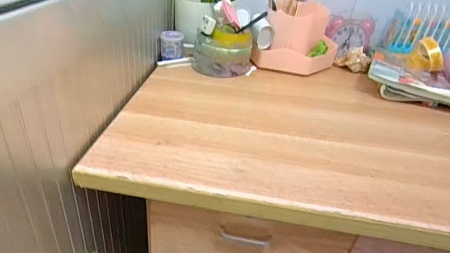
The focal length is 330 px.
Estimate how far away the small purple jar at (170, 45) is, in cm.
72.8
